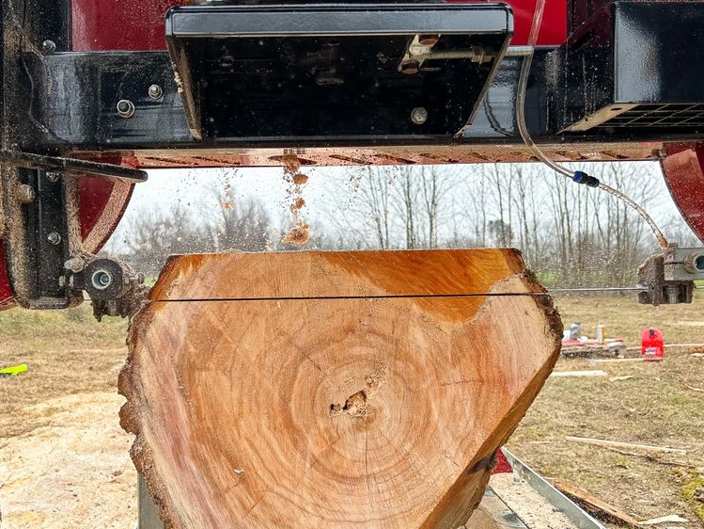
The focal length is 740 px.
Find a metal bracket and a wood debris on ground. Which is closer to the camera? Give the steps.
Metal bracket: at (11, 158), depth ≈ 87.9 cm
Wood debris on ground: at (624, 445), depth ≈ 361.3 cm
Compare the depths: 87.9 < 361.3
Closer: metal bracket
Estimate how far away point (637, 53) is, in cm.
90.8
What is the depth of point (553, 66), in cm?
100.4
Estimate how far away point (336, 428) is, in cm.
99.6
